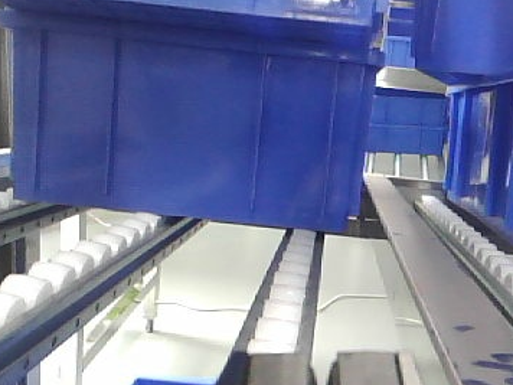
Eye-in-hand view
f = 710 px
In the robot's view, is the dark blue bin at (160,118) narrower than 7.8 cm? (Y/N) N.
which direction does the dark blue bin at (160,118) have to move sideways to be centered in the pic? Right.
